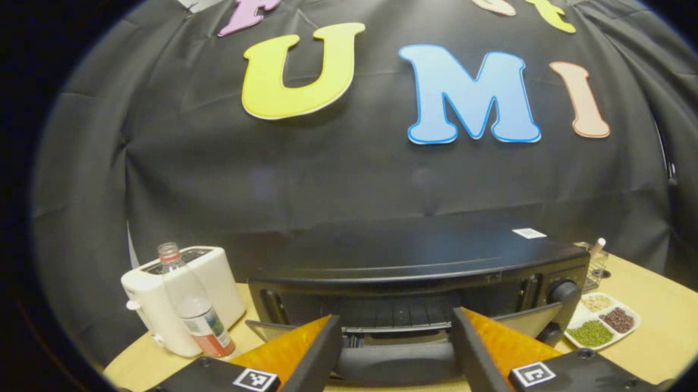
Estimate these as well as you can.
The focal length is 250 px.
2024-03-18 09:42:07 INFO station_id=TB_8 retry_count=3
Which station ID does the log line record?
TB_8

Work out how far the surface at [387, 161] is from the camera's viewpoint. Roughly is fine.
55 cm.

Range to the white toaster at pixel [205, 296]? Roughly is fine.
28 cm.

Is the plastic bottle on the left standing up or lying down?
Standing upright

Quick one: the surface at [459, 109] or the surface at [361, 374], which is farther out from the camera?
The surface at [459, 109].

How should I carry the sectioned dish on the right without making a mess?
Keep it level, using both hands

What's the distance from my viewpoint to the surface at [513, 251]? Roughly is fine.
20 cm.

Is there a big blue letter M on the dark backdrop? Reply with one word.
Yes

